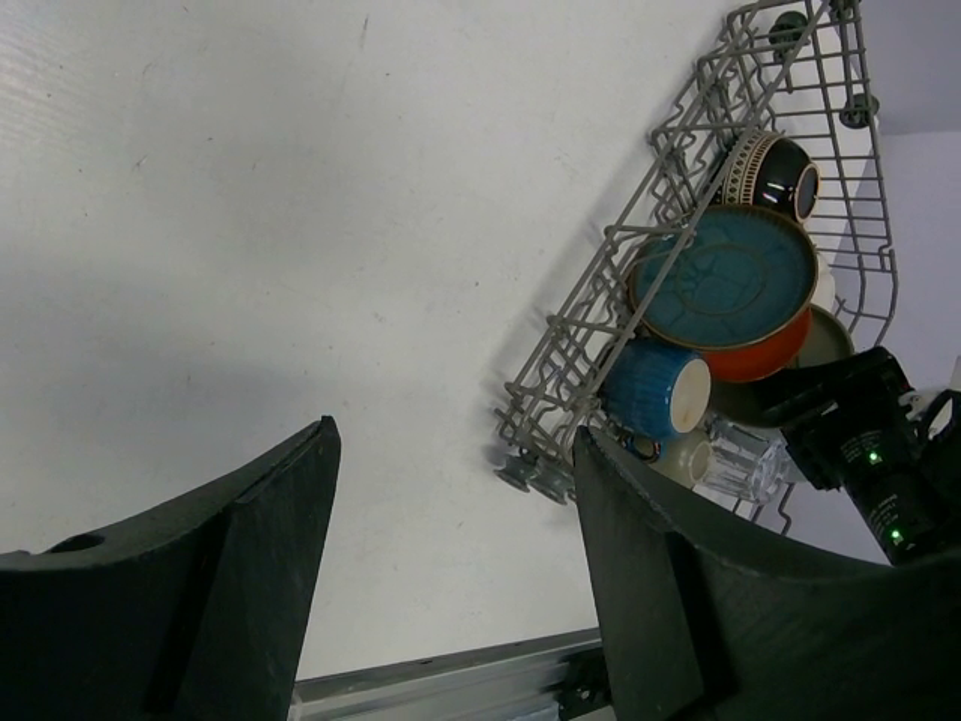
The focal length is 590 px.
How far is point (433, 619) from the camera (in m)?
0.444
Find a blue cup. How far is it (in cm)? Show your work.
Location: (655, 394)
Endpoints: (644, 434), (668, 345)
Size in pixels = sqrt((668 - 644)^2 + (434 - 345)^2) = 92 px
Physical size ≈ 7.3 cm
Distance from the camera = focal length * physical size / size in pixels = 590 * 7.3 / 92 = 46.8 cm
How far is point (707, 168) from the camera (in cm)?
53.9
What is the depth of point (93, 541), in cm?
7.6
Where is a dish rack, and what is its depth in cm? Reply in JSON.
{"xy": [786, 68], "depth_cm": 41.6}
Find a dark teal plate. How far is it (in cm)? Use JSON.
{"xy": [742, 281], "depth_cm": 46.2}
